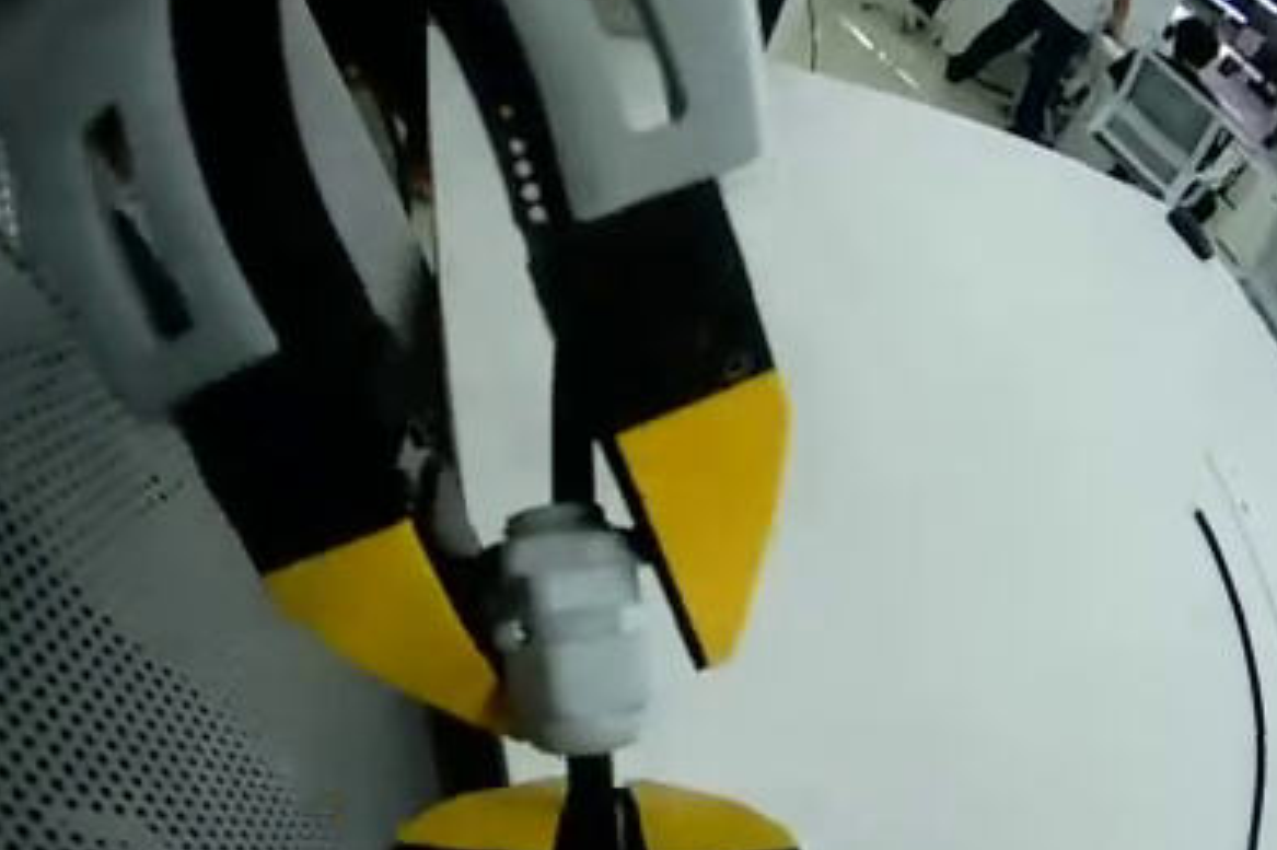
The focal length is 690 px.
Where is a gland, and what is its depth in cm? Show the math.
Location: (566, 621)
Edge pixels: (558, 503), (575, 755)
Size in pixels = sqrt((575 - 558)^2 + (755 - 503)^2) = 253 px
Actual size: about 2.9 cm
Depth = focal length * actual size / size in pixels = 690 * 2.9 / 253 = 7.9 cm
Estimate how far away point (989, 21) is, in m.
3.036
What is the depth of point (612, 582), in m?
0.078
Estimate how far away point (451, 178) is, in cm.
34.0
